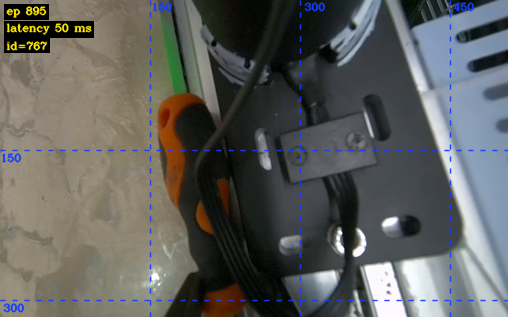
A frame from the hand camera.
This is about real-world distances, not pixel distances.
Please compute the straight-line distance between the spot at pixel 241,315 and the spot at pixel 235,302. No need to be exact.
roughly 17 mm

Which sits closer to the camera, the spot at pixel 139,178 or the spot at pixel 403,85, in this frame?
the spot at pixel 403,85

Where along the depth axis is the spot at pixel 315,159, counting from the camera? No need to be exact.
roughly 81 mm

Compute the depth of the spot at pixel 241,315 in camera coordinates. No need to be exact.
roughly 92 mm

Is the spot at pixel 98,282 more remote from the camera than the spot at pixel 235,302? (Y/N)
Y

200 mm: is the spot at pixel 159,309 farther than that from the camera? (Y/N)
N

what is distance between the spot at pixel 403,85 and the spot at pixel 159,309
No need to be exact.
roughly 128 mm

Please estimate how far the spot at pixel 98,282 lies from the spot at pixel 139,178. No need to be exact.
roughly 51 mm

